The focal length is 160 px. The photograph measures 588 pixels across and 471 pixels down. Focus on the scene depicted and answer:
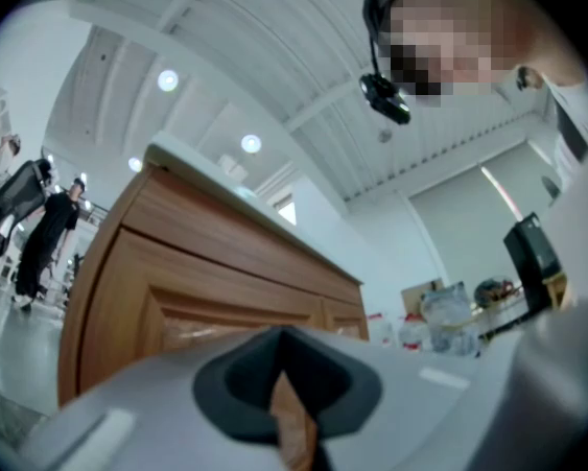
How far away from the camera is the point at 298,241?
0.834 ft

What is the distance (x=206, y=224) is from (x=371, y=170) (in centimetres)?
305.8

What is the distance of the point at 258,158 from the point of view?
5.394 meters

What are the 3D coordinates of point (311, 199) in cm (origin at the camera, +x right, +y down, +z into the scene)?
(45.8, -91.2, 399.8)

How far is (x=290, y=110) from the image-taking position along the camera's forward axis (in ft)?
5.689

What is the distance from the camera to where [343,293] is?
0.353 meters

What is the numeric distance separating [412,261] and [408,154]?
1.800 meters

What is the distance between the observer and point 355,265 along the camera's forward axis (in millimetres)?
2595

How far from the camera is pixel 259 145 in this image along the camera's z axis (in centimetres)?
407.5

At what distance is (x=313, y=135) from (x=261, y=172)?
4.327 m

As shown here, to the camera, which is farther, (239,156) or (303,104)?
(239,156)

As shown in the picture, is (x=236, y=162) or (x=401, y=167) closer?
(x=401, y=167)

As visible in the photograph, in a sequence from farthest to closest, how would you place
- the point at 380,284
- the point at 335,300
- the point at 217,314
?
the point at 380,284, the point at 335,300, the point at 217,314

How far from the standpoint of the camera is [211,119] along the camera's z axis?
4271 millimetres

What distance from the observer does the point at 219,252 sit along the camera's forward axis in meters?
0.142

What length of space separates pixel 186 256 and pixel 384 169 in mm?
3221

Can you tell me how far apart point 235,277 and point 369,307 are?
2.574 m

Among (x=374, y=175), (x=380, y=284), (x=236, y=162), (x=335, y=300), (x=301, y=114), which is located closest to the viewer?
(x=335, y=300)

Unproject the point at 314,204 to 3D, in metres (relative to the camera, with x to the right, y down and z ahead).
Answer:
(0.520, -0.778, 3.869)

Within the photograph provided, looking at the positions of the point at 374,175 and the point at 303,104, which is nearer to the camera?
the point at 303,104

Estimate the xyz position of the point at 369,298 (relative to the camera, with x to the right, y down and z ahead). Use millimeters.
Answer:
(1181, 950, 2220)

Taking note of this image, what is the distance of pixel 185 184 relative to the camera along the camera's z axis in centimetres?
13.6
